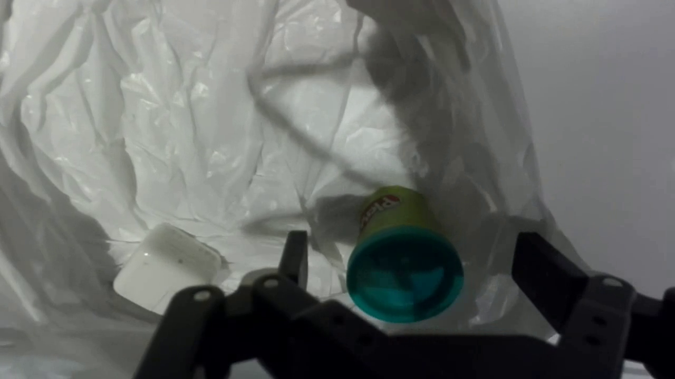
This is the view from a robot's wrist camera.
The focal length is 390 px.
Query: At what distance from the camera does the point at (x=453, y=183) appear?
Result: 205 mm
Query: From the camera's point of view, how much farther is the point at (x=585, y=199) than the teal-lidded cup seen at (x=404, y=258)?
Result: 35 mm
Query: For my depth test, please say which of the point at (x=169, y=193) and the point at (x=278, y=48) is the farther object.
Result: the point at (x=169, y=193)
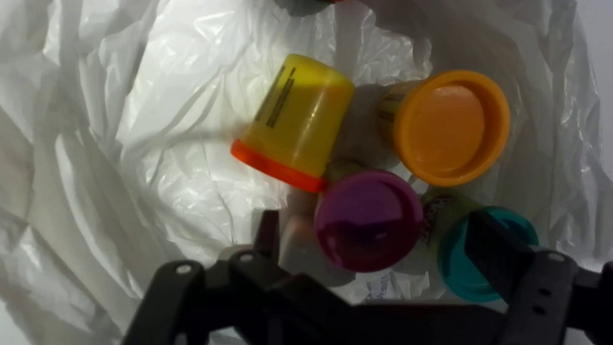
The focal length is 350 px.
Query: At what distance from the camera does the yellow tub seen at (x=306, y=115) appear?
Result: 162 mm
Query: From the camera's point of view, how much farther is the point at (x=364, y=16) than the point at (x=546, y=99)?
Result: 31 mm
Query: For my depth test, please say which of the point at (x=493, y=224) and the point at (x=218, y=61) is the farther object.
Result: the point at (x=218, y=61)
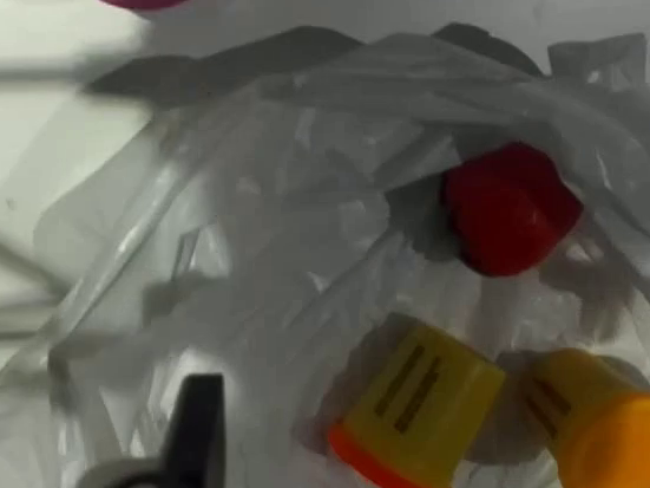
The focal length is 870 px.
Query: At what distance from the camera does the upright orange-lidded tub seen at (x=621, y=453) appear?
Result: 309 mm
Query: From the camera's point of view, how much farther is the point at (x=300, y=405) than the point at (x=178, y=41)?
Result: 46 mm
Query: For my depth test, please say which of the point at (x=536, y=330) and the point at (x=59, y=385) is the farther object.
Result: the point at (x=536, y=330)
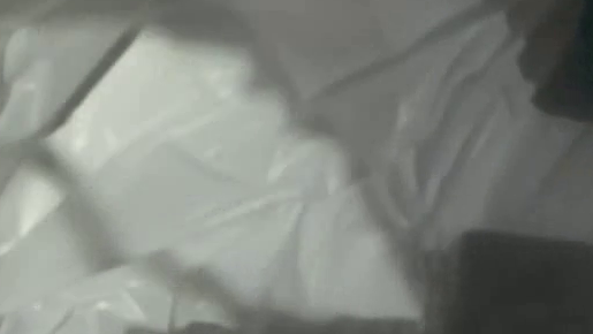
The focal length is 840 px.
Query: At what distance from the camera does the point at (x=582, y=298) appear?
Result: 171 mm
